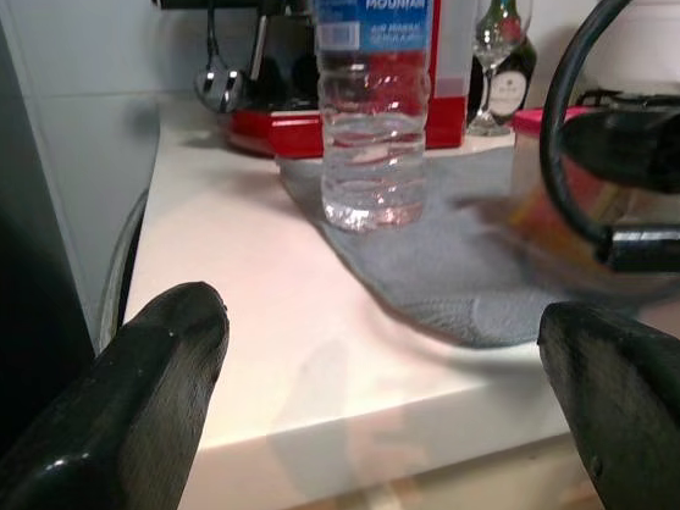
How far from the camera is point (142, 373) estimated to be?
0.07 m

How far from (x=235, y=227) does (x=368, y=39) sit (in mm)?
132

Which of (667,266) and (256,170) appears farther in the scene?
(256,170)

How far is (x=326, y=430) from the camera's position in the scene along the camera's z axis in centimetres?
14.9

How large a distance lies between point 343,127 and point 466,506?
191mm

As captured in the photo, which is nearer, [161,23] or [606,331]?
[606,331]

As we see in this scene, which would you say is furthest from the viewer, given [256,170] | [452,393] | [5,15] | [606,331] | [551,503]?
[5,15]

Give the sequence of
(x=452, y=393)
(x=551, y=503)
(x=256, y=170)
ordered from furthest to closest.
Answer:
1. (x=256, y=170)
2. (x=551, y=503)
3. (x=452, y=393)

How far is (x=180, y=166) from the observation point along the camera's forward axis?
0.44 meters

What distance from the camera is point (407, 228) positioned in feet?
0.92

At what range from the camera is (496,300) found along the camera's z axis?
0.20 metres

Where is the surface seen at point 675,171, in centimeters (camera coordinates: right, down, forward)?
(10.5, -2.6, 15.3)

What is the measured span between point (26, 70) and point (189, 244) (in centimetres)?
45.0

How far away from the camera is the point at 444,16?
45.0 centimetres

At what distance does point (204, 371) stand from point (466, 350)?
11.6 cm

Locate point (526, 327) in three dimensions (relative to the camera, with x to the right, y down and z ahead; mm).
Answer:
(70, 27, 185)

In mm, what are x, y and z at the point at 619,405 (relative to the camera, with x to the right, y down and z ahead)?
(42, 22, 73)

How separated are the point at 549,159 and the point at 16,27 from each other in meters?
0.63

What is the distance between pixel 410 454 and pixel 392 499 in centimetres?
3.7

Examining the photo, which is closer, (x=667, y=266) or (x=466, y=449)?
(x=667, y=266)

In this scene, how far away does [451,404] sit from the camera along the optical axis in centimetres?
16.0

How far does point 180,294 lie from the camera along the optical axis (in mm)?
91

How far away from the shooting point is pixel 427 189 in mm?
352
